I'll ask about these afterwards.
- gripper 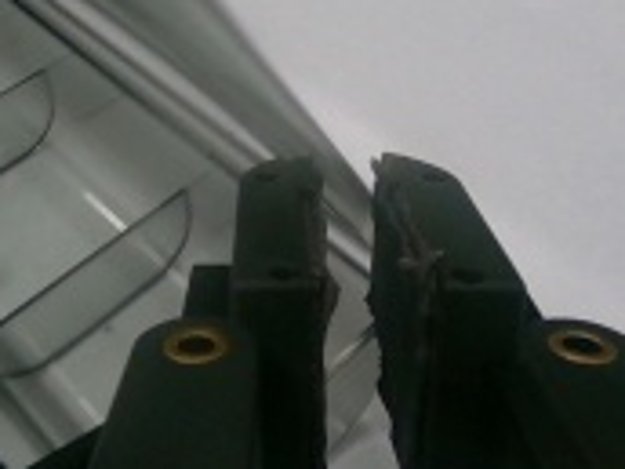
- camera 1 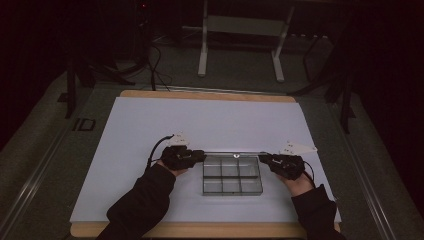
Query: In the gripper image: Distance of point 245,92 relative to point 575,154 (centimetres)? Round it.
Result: 10
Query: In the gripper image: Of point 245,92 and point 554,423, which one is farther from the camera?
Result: point 245,92
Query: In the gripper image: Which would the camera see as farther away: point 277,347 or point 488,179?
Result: point 488,179
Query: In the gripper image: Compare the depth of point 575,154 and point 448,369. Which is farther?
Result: point 575,154
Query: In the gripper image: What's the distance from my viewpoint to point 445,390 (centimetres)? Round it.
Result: 8
